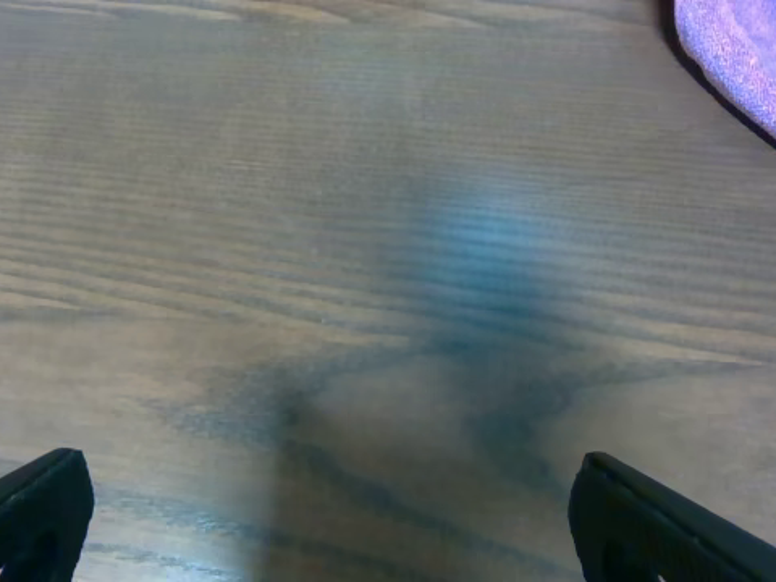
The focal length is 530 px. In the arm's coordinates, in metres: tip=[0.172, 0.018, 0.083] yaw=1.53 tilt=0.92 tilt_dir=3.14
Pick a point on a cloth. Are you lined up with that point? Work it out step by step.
Cloth: at (762, 42)
Going straight down, the gripper lands at: (335, 512)
Gap right in the picture ≈ 0.205 m
Gap up in the picture ≈ 0.207 m
Picture right, in the arm's axes = (cos(yaw), sin(yaw)) = (cos(1.53), sin(1.53)) = (0.041, 0.999)
Picture up, in the arm's axes = (-sin(yaw), cos(yaw)) = (-0.999, 0.041)
Move = gap right * picture right + gap up * picture up = 0.205 * (0.041, 0.999) + 0.207 * (-0.999, 0.041) = (-0.198, 0.213) m
Goal = tip + move = (0.172, 0.018) + (-0.198, 0.213) = (-0.026, 0.231) m
Distance to move = sqrt((-0.198)^2 + 0.213^2) = 0.291 m
Lined up (within 0.02 m)? 0.291 >= 0.02, so no
